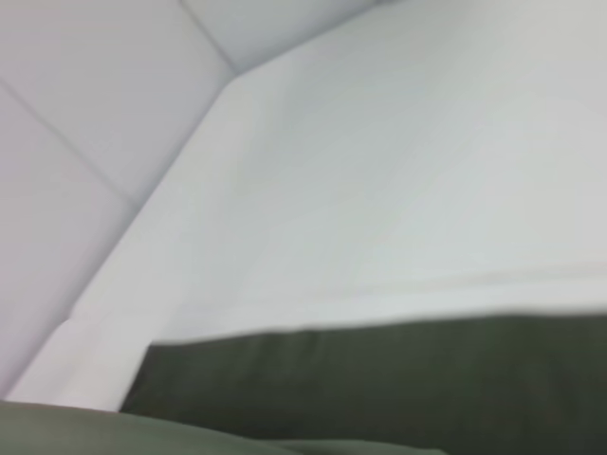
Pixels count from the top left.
From the camera, how far is the surface at (x=530, y=162) in millimeters? Leave out the unit.
484
Estimate depth: the surface at (x=399, y=127). Give it in millimeters. Leave out the unit.
656
What is the direct line distance between the surface at (x=530, y=162) and the surface at (x=266, y=399) in millimeters? Leave out the unit.
300
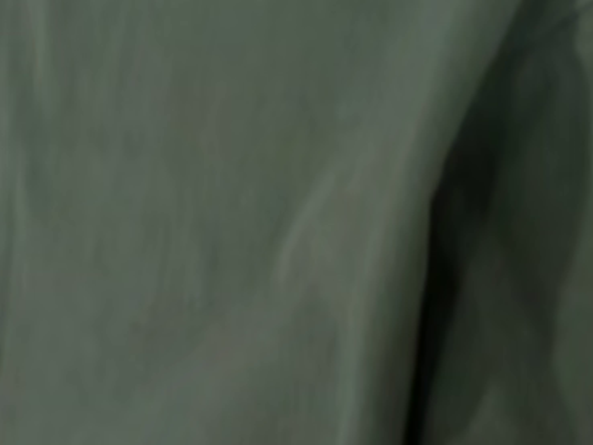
From the camera, how far is the surface at (x=196, y=182) in millimeters? Leave out the unit.
285
Estimate depth: the surface at (x=346, y=36). Give it in millimeters. Leave out the unit.
268
What is the direct line distance between the surface at (x=15, y=58) and the surface at (x=65, y=220) in millimeters? Leave out the unit.
71
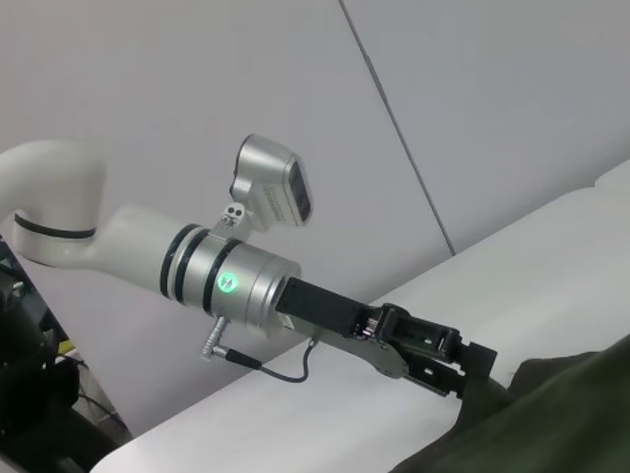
From the camera, how far is the surface at (x=27, y=435) in millimeters? Leave out the unit.
1636
Estimate depth: the surface at (x=466, y=214). Give it in millimeters. Leave out the unit.
874
What is the direct line distance between the surface at (x=451, y=235) and the surface at (x=505, y=152) in millimeters? Leave out the unit.
103
